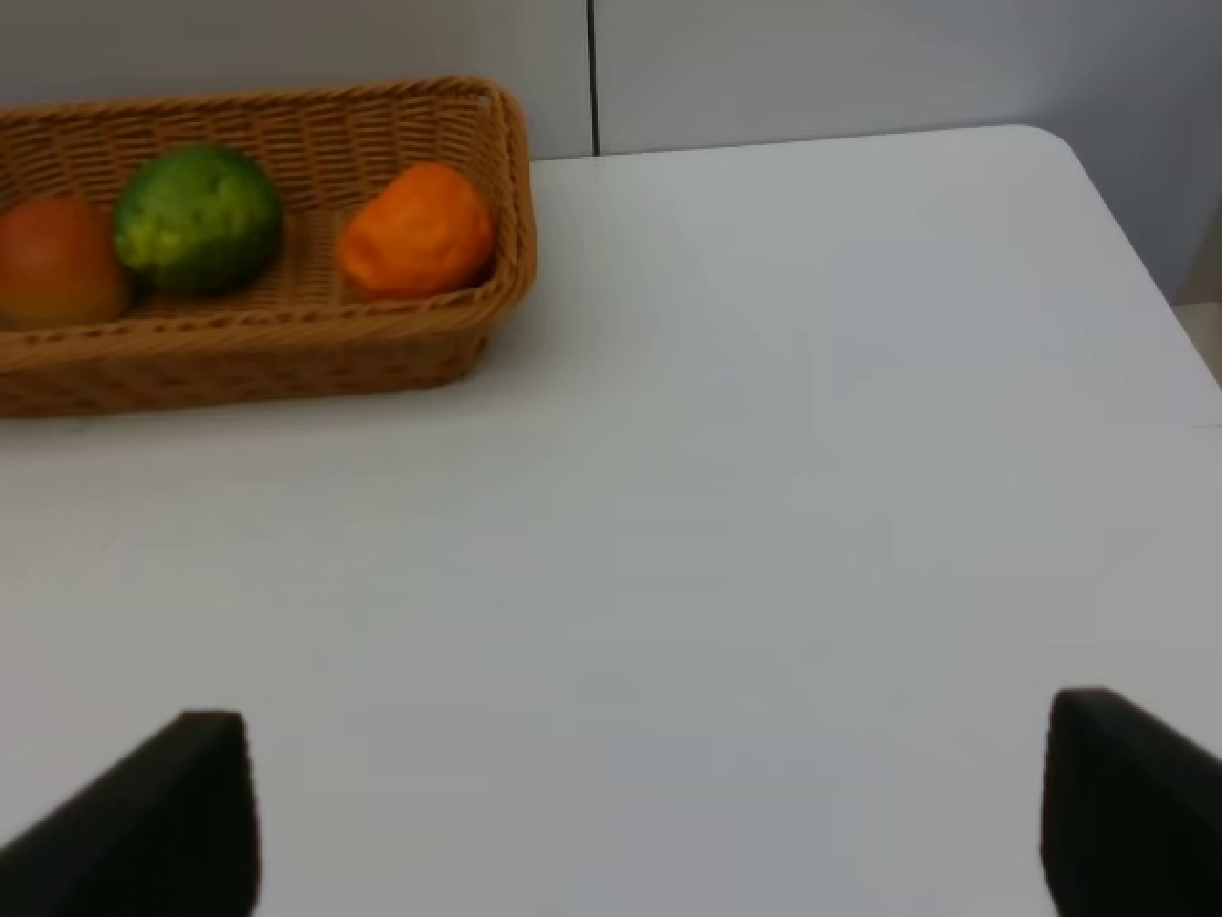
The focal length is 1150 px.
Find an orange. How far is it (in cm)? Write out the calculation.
Position in the image: (422, 239)
Edges: (364, 293), (478, 191)
Size in the image = sqrt((478 - 364)^2 + (293 - 191)^2) = 153 px
Actual size ≈ 7.2 cm
Depth = focal length * actual size / size in the image = 1150 * 7.2 / 153 = 54.1 cm
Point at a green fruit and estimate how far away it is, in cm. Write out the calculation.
Position in the image: (197, 224)
Edges: (197, 146), (197, 293)
Size in the image = 293 - 146 = 147 px
Actual size ≈ 7.1 cm
Depth = focal length * actual size / size in the image = 1150 * 7.1 / 147 = 55.5 cm
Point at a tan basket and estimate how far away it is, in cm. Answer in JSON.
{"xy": [294, 335], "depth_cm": 48.6}
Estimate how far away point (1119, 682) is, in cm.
43.4
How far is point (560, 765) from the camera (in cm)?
41.6
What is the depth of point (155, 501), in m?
0.512
